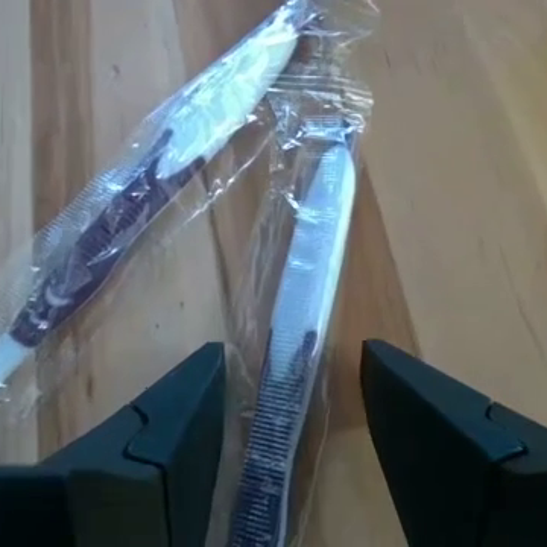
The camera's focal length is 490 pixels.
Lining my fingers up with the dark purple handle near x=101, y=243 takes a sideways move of 1.9 inches to the left.
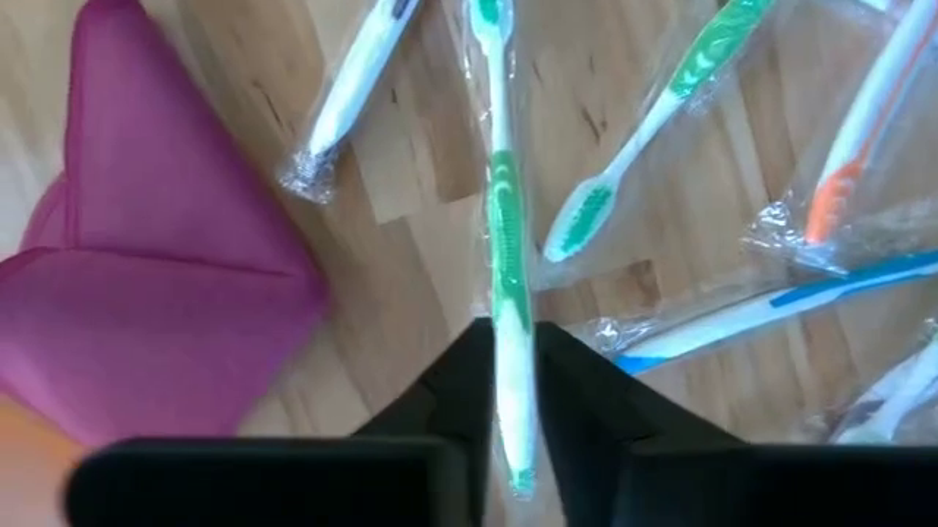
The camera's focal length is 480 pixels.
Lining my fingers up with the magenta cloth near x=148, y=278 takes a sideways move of 4.5 inches to the left.
